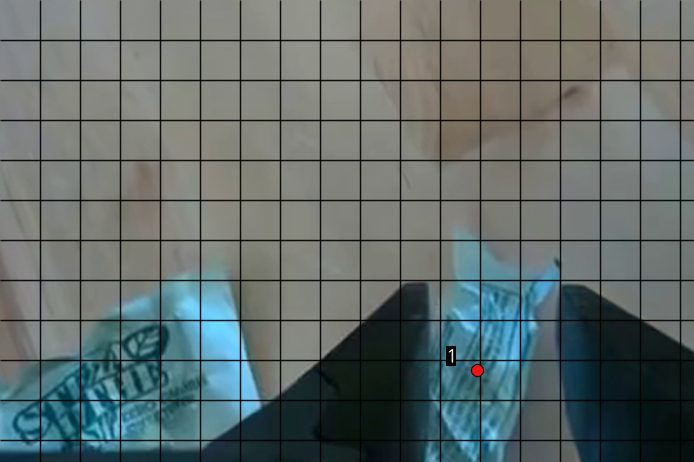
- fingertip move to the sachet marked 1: Left 0.3 cm, then down 1.0 cm, then back 0.2 cm
